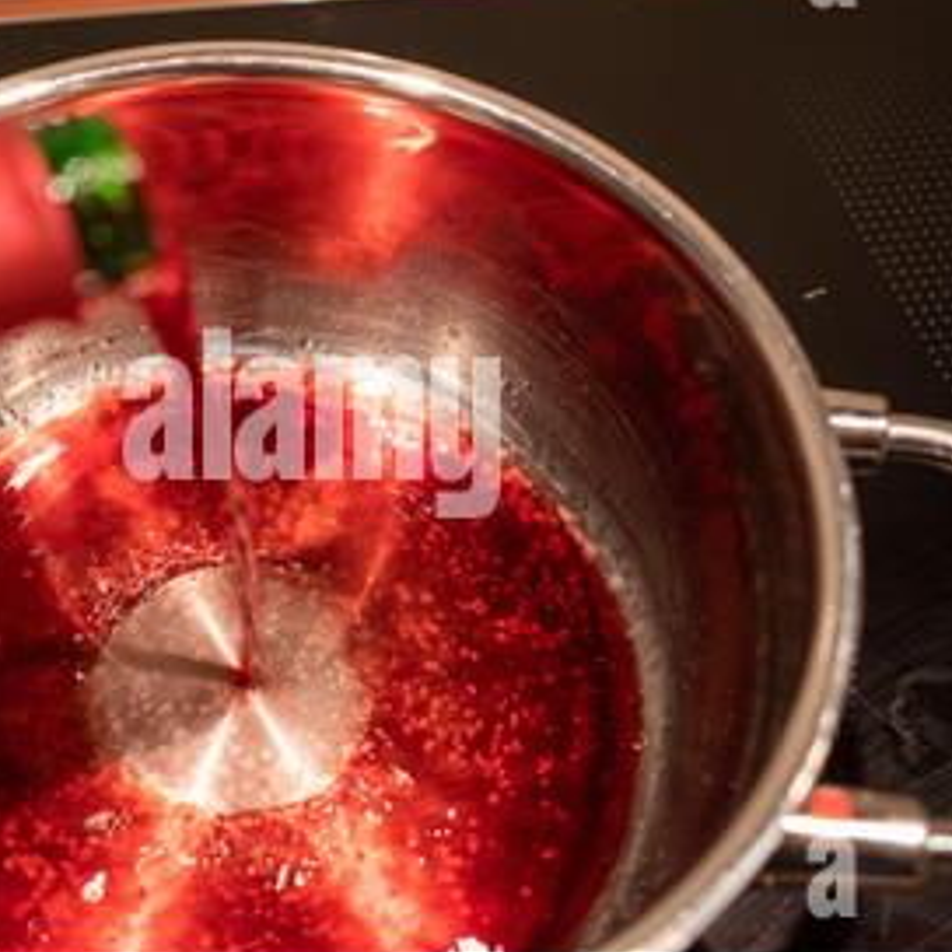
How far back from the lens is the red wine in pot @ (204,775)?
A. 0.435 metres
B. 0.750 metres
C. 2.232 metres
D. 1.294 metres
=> A
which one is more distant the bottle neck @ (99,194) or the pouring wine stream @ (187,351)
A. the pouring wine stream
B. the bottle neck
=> A
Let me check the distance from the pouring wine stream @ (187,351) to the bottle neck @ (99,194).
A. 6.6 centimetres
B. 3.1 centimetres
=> A
